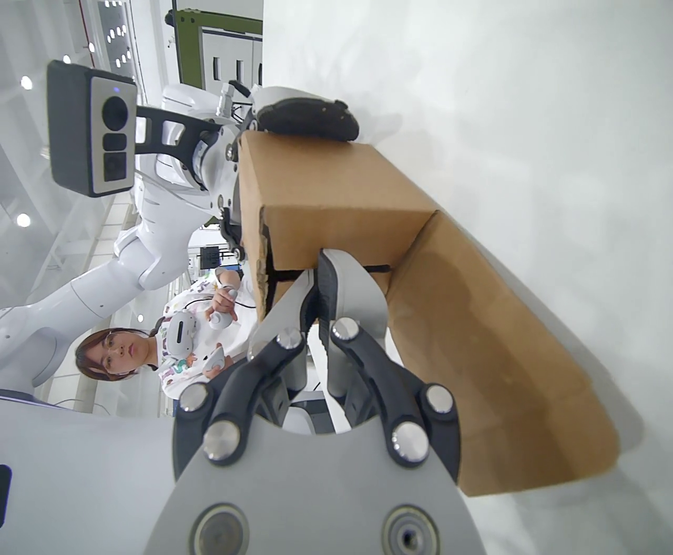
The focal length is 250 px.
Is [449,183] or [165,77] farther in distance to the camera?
[165,77]

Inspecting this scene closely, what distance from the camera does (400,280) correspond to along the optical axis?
0.457 feet

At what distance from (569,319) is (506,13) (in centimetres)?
10.0

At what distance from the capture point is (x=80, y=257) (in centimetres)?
381.0

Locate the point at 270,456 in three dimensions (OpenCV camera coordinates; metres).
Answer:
(-0.014, 0.045, 0.054)

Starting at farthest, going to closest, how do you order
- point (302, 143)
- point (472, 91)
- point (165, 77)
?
point (165, 77) → point (302, 143) → point (472, 91)

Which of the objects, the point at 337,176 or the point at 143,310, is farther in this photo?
the point at 143,310

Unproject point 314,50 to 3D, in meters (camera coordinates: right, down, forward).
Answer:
(-0.018, -0.193, 0.222)

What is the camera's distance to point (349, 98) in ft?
0.59

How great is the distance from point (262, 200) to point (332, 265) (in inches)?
1.46

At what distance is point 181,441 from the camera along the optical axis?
57 millimetres

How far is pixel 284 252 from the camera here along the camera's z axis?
11.1 cm

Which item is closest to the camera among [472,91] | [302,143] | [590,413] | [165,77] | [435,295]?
[590,413]

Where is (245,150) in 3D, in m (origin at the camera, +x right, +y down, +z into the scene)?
(-0.048, -0.061, 0.136)

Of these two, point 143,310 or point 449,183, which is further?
point 143,310

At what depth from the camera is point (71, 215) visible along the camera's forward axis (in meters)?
3.87

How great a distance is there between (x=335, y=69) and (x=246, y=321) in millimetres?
787

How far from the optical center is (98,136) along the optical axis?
0.457 feet

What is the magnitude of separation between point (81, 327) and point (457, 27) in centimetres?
64.4

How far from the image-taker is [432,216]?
0.382ft

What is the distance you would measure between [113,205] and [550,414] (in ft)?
20.59

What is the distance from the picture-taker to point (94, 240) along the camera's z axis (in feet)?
13.50

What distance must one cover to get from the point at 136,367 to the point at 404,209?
1033 mm
